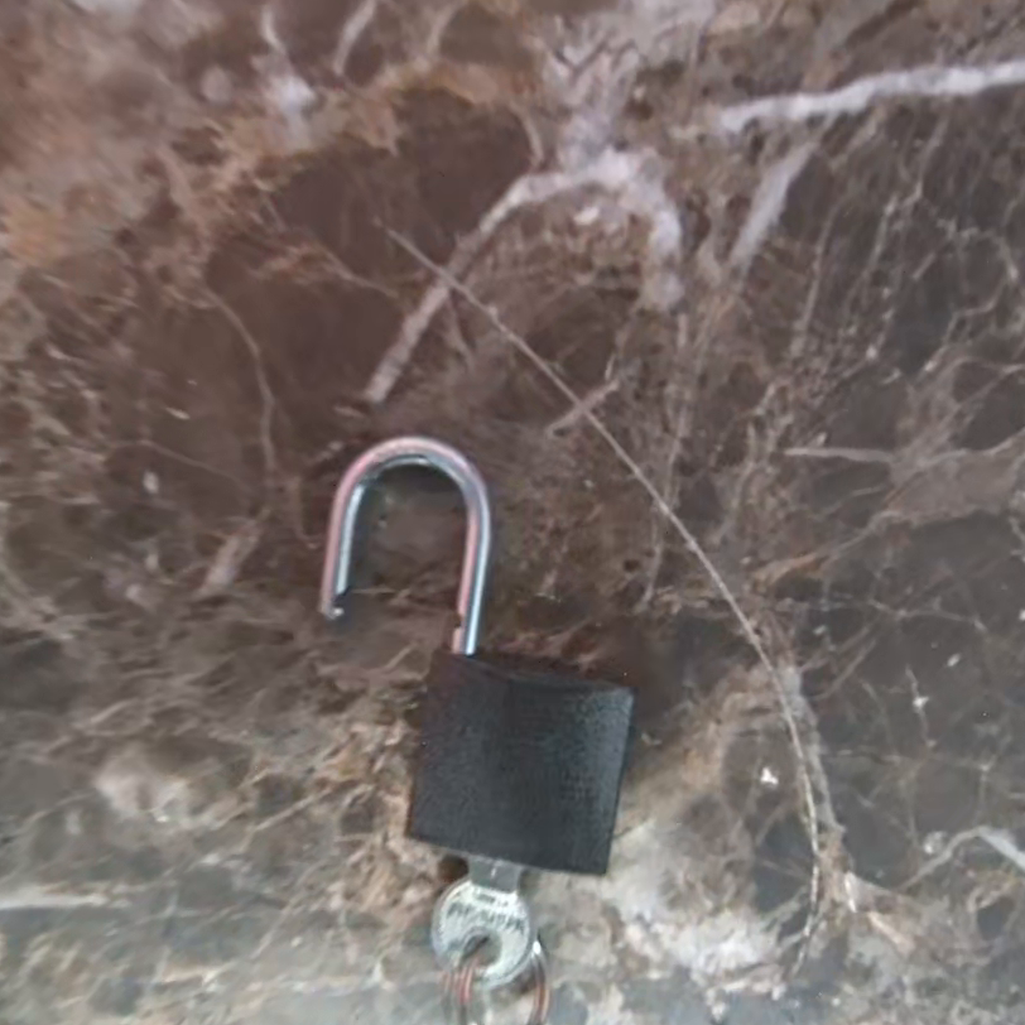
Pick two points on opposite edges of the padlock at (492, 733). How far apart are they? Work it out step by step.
Actual size ≈ 3.4 cm
Edges: (415, 756), (630, 693)
Apparent size = sqrt((630 - 415)^2 + (756 - 693)^2) = 224 px
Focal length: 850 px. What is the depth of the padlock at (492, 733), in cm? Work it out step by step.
Depth = focal length * actual size / apparent size = 850 * 3.4 / 224 = 12.9 cm
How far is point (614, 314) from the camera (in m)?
0.137
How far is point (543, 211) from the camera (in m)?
0.136
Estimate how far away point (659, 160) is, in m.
0.136
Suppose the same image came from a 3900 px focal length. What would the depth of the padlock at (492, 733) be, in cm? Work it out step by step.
Depth = focal length * actual size / apparent size = 3900 * 3.4 / 224 = 59.2 cm
